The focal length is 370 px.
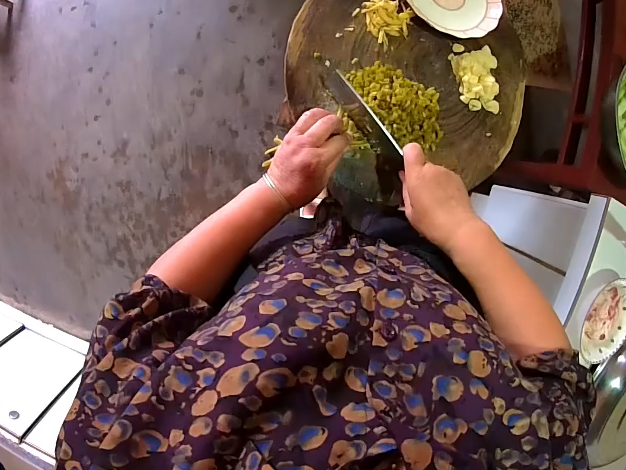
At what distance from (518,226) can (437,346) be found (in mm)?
844

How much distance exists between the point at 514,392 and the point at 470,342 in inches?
1.97

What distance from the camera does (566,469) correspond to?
0.589 ft

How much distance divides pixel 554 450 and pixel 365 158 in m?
0.421

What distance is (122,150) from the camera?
1.244 meters

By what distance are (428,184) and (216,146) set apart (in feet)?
3.352

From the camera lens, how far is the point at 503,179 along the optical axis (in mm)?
1194

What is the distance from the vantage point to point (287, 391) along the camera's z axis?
7.82 inches

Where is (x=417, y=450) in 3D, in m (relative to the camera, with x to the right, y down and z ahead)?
(0.057, 0.114, 0.164)

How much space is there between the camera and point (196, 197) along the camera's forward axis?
1.308 metres

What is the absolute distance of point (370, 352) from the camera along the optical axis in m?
0.235

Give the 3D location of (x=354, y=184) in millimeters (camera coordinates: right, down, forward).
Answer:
(59, -71, 509)

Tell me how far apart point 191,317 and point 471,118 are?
1.551 ft

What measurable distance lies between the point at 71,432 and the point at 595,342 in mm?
854

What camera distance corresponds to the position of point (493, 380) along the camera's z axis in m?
0.203

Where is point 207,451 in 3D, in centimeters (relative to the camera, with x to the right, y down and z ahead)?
(-5.5, 11.5, 16.3)

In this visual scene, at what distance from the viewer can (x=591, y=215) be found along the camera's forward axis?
1.913ft

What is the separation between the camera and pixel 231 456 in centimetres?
17.1
